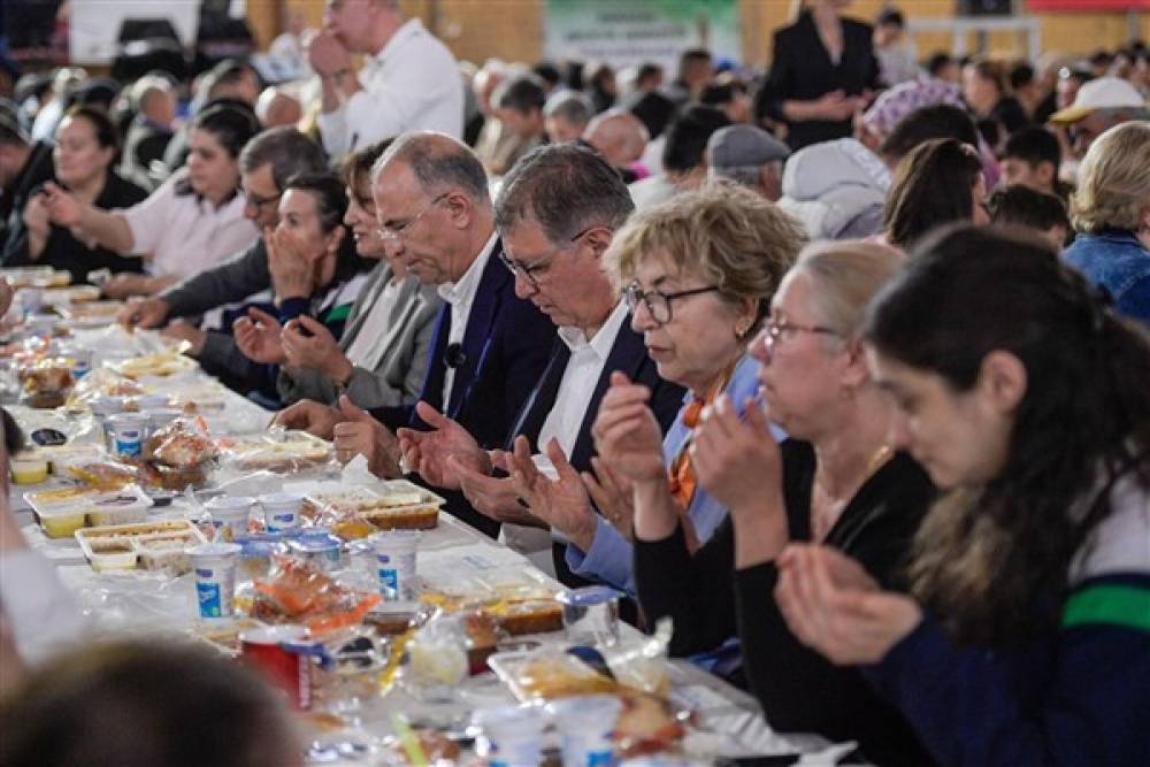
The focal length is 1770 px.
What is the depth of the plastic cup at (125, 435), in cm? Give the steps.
Edge pixels: (125, 413), (125, 457)
Actual size ≈ 9.5 cm
Apparent size = 457 - 413 = 44 px
Distance from the camera = focal length × actual size / apparent size = 1770 × 9.5 / 44 = 382.2 cm
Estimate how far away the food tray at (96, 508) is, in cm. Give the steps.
Edge pixels: (34, 515), (151, 505)
Actual size ≈ 21.2 cm
Apparent size = √((151 - 34)² + (515 - 505)²) = 117 px
Distance from the camera = focal length × actual size / apparent size = 1770 × 21.2 / 117 = 320.7 cm
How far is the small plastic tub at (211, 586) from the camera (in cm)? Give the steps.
Edge pixels: (214, 542), (214, 620)
Actual size ≈ 11.3 cm
Apparent size = 620 - 542 = 78 px
Distance from the camera = focal length × actual size / apparent size = 1770 × 11.3 / 78 = 256.4 cm
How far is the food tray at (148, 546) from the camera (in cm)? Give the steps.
Edge pixels: (75, 538), (205, 538)
Actual size ≈ 21.6 cm
Apparent size = 205 - 75 = 130 px
Distance from the camera = focal length × actual size / apparent size = 1770 × 21.6 / 130 = 294.1 cm
